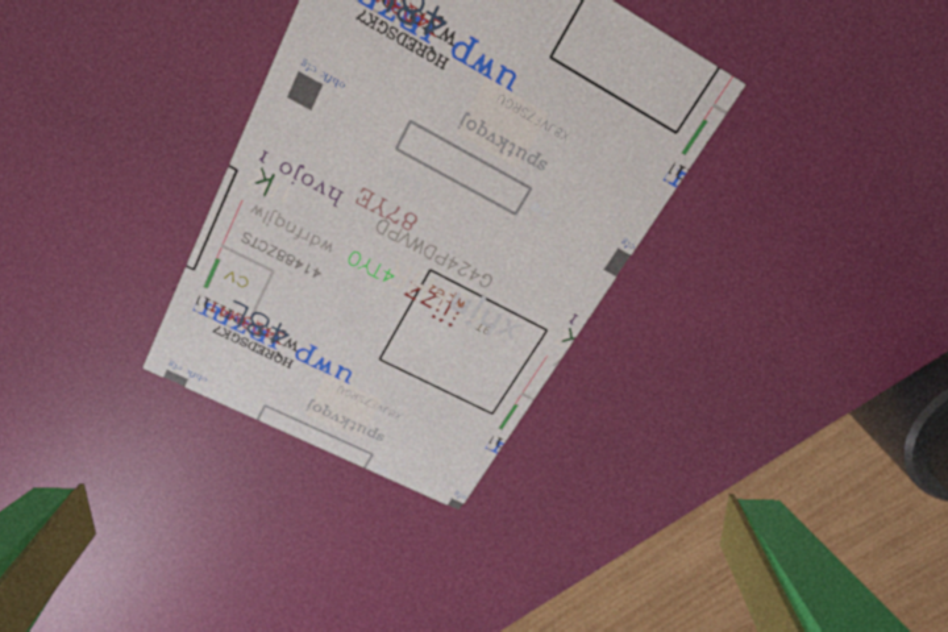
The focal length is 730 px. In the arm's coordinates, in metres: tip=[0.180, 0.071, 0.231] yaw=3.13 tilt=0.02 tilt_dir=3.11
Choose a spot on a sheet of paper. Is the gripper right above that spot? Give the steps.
Sheet of paper: pixel (431, 220)
Going straight down, the gripper lands at: (448, 144)
Offset right in the picture ≈ -0.010 m
Offset up in the picture ≈ -0.041 m
Picture right, in the arm's axes = (cos(yaw), sin(yaw)) = (cos(3.13), sin(3.13)) = (-1.000, 0.012)
Picture up, in the arm's axes = (-sin(yaw), cos(yaw)) = (-0.012, -1.000)
Move = offset right × picture right + offset up × picture up = -0.010 × (-1.000, 0.012) + (-0.041) × (-0.012, -1.000) = (0.010, 0.041) m
Goal = tip + move = (0.180, 0.071) + (0.010, 0.041) = (0.190, 0.112) m
Distance to move = √(0.010² + 0.041²) = 0.042 m
Lined up (within 0.02 m)? 0.042 ≥ 0.02, so no
